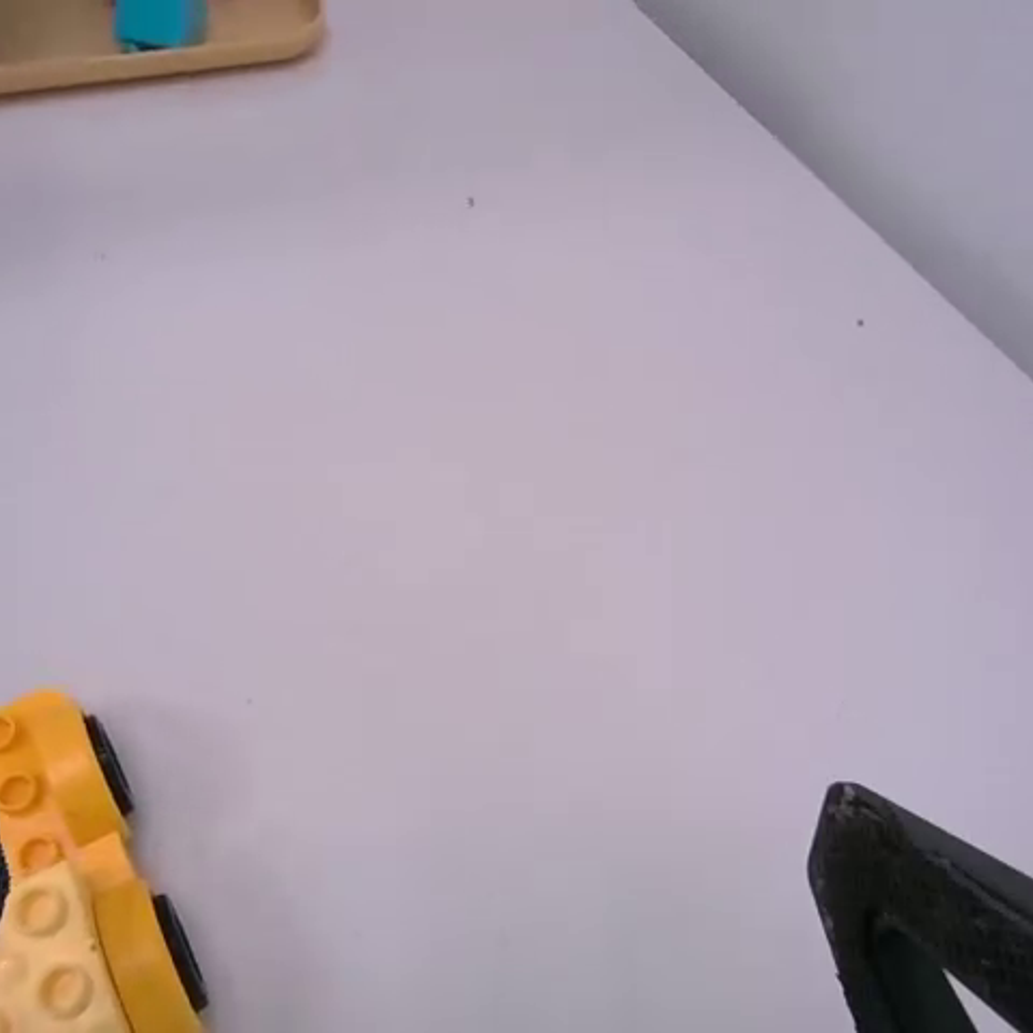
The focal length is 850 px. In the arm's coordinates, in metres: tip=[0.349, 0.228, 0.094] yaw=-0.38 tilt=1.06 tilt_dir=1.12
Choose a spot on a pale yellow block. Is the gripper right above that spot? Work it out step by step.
Pale yellow block: pixel (44, 980)
Spot straight below the gripper: (343, 981)
Error right in the picture ~ -0.060 m
Error up in the picture ~ -0.004 m
Picture right, in the arm's axes = (cos(yaw), sin(yaw)) = (cos(-0.38), sin(-0.38)) = (0.929, -0.371)
Picture up, in the arm's axes = (-sin(yaw), cos(yaw)) = (0.371, 0.929)
Move = error right * picture right + error up * picture up = -0.060 * (0.929, -0.371) + (-0.004) * (0.371, 0.929) = (-0.057, 0.019) m
Goal = tip + move = (0.349, 0.228) + (-0.057, 0.019) = (0.292, 0.247) m
Distance to move = sqrt((-0.057)**2 + 0.019**2) = 0.060 m
Lined up (within 0.02 m)? 0.060 >= 0.02, so no
